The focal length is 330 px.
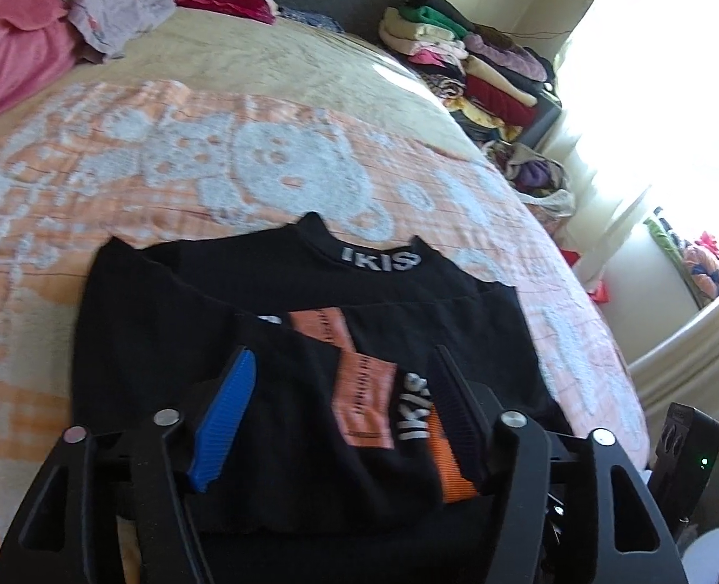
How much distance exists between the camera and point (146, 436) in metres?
0.060

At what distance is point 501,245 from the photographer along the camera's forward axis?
0.504 meters

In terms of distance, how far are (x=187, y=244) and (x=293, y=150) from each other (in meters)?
0.234

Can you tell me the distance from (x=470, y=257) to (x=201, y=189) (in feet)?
1.119

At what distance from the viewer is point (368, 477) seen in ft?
0.594

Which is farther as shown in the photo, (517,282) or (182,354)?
(517,282)

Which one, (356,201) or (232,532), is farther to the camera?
(356,201)

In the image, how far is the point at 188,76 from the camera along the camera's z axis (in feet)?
1.453

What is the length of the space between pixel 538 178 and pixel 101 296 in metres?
1.690

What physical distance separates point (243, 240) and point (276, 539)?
0.721 ft

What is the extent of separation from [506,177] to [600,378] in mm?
1225

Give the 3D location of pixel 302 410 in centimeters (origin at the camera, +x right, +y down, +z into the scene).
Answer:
(-3.2, 7.0, 18.5)

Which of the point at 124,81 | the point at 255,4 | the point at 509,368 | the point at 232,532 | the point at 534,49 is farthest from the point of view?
the point at 534,49

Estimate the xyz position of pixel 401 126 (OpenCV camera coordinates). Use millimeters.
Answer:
(99, -370, 678)

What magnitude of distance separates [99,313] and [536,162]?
1756 millimetres

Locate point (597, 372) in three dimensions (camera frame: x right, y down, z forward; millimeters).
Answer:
(381, 133, 421)

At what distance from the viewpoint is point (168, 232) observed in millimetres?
243

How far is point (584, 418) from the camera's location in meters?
0.339

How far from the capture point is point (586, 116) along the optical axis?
4.486ft

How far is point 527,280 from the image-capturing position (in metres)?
0.479

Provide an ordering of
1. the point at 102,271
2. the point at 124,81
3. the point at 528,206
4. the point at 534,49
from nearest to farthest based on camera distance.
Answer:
the point at 102,271 < the point at 124,81 < the point at 528,206 < the point at 534,49

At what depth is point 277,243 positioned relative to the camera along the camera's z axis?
268 mm

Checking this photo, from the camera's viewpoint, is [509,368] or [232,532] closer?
[232,532]
